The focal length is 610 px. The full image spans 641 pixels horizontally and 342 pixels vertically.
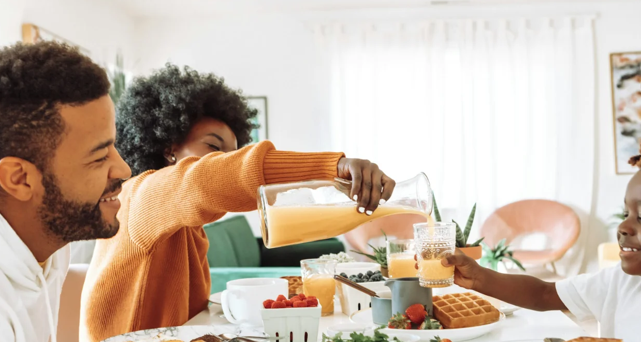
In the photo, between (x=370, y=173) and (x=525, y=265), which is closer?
(x=370, y=173)

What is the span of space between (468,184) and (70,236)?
490 cm

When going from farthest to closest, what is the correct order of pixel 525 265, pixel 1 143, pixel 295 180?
pixel 525 265
pixel 295 180
pixel 1 143

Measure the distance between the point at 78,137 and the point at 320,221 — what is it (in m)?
0.45

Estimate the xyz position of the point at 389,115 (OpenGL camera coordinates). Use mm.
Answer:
(645, 516, -5660)

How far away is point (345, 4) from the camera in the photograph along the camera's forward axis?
552cm

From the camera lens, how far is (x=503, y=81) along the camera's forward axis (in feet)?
18.5

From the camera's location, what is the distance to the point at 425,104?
5.66 meters

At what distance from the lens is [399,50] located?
5688 millimetres

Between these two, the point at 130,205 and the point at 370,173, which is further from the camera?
the point at 130,205

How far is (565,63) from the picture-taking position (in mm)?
5615

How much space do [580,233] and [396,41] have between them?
2.41m

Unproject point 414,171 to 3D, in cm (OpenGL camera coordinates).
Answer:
(88, 0, -565)

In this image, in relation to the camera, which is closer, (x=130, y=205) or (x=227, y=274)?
(x=130, y=205)

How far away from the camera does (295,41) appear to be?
5772mm

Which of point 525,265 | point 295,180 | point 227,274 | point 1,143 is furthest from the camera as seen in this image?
point 525,265

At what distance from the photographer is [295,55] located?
578cm

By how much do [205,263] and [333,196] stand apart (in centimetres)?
87

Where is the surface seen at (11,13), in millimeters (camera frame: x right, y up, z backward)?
(-1870, 950, -3633)

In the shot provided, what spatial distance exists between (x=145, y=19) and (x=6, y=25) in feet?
7.52

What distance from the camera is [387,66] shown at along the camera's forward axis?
568 cm

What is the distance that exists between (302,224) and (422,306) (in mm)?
325

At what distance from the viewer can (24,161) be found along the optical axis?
3.13 ft
